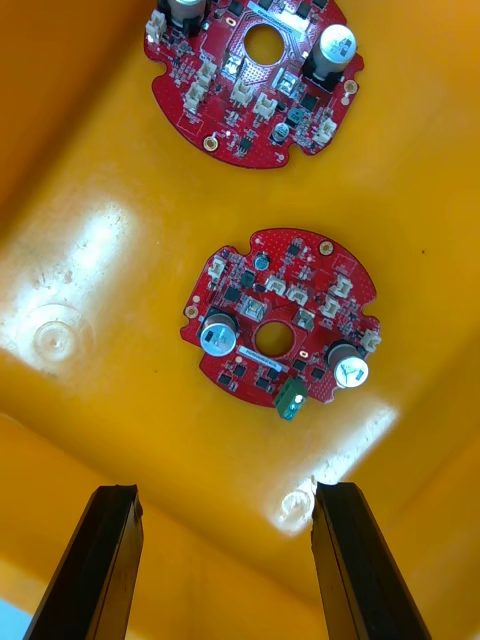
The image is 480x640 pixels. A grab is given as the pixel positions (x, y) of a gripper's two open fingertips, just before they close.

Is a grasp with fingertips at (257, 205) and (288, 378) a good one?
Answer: No

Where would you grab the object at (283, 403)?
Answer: [[337, 400], [351, 228]]

